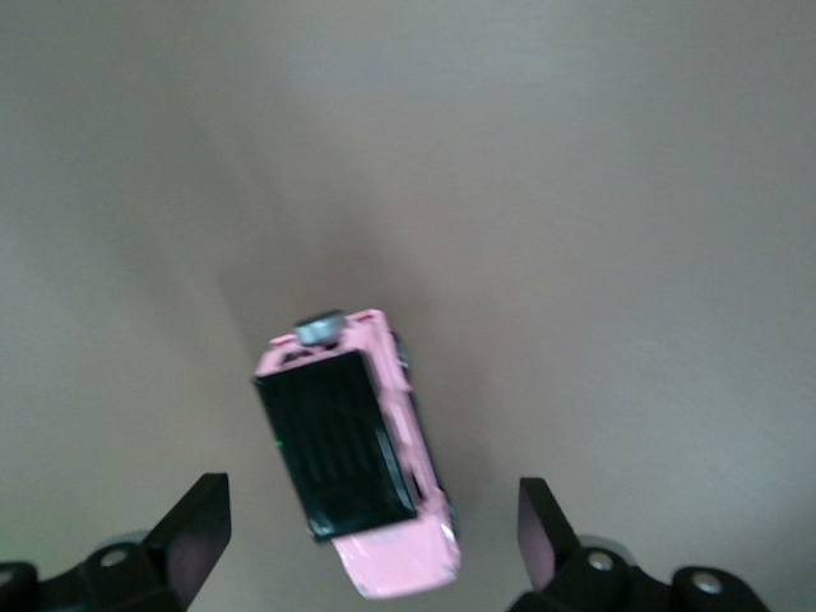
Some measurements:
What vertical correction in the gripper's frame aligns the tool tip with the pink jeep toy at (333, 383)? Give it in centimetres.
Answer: It's 3.1 centimetres up in the gripper's frame.
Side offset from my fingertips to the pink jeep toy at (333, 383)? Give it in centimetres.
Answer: Something like 1.7 centimetres left.
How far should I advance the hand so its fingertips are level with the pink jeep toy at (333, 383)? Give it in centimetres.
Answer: Around 1.9 centimetres forward.
